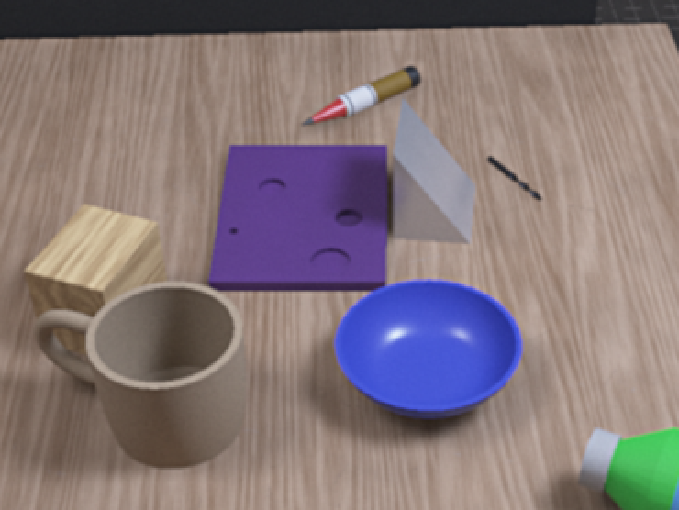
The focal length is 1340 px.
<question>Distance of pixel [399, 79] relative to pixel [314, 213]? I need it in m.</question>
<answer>0.153</answer>
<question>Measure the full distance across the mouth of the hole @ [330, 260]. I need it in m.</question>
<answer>0.024</answer>
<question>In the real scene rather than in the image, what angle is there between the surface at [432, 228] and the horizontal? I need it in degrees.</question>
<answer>90</answer>
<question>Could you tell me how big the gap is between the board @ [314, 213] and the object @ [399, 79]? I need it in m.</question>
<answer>0.023</answer>
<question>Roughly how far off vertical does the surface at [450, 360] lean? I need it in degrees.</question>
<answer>90</answer>
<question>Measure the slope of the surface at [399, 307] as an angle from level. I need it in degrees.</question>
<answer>55</answer>
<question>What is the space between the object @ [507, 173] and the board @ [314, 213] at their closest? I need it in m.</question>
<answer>0.066</answer>
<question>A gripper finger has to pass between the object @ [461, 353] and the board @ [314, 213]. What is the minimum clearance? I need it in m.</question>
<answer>0.030</answer>
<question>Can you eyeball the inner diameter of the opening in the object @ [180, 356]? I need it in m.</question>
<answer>0.069</answer>
